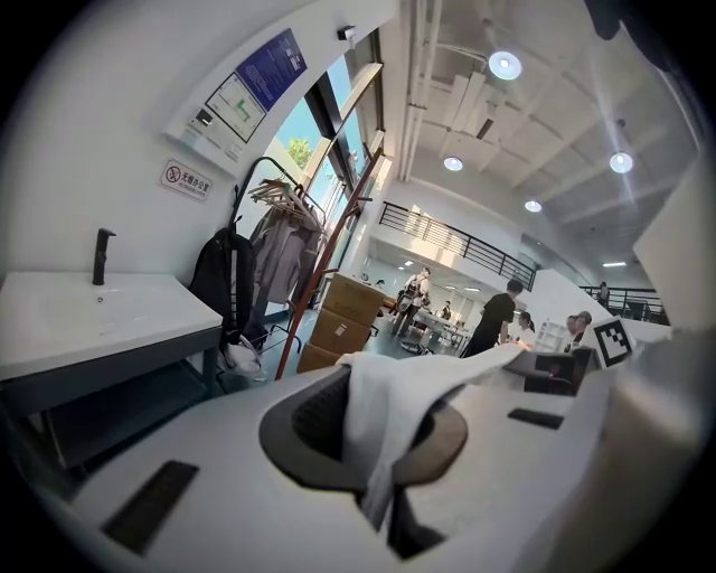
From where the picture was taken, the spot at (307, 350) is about one hundred eight centimetres away.
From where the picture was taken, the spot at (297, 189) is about one hundred fourteen centimetres away.
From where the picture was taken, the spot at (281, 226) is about one hundred twenty-three centimetres away.
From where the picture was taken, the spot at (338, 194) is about two hundred fifty-five centimetres away.
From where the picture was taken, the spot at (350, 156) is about two hundred twenty-two centimetres away.
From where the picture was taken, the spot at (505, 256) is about four hundred eighty centimetres away.
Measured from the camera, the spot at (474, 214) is four hundred ninety-three centimetres away.
